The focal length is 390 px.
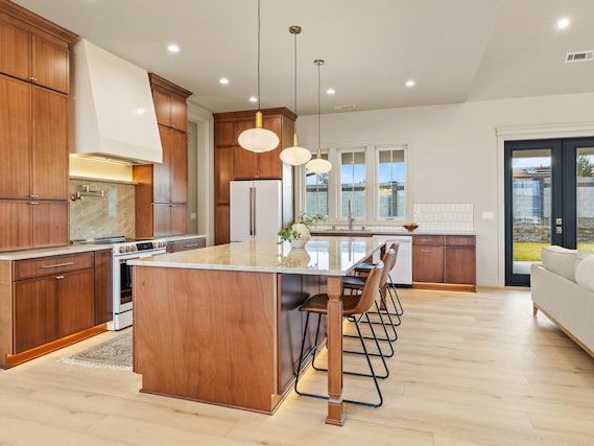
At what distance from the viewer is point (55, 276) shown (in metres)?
3.50

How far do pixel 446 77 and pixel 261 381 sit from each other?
14.9 ft

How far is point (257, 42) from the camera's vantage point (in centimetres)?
406

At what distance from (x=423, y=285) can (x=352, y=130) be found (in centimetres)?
290

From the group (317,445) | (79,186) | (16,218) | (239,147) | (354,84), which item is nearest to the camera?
(317,445)

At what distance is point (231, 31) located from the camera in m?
3.85

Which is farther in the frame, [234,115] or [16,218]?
[234,115]

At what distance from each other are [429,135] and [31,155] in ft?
18.0

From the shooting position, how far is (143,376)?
8.77 feet

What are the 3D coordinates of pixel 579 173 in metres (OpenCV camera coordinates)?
(4.29, -0.74, 5.92)

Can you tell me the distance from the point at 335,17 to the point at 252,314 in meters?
2.76

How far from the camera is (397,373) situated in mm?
2929

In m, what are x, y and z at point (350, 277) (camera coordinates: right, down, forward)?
(0.49, 0.49, 3.59)

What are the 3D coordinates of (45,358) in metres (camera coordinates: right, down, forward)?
(-2.11, 1.14, 3.35)

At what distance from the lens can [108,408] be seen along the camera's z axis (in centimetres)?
244

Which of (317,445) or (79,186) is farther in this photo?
(79,186)

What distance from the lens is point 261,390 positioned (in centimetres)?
236

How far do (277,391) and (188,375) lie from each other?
60 cm

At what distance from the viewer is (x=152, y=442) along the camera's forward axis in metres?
2.07

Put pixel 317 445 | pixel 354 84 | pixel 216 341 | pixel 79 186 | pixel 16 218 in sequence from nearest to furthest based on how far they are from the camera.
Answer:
pixel 317 445, pixel 216 341, pixel 16 218, pixel 79 186, pixel 354 84

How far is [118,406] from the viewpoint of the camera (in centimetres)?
247

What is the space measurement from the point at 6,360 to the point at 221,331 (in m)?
1.99

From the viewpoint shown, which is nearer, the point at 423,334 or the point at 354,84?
the point at 423,334
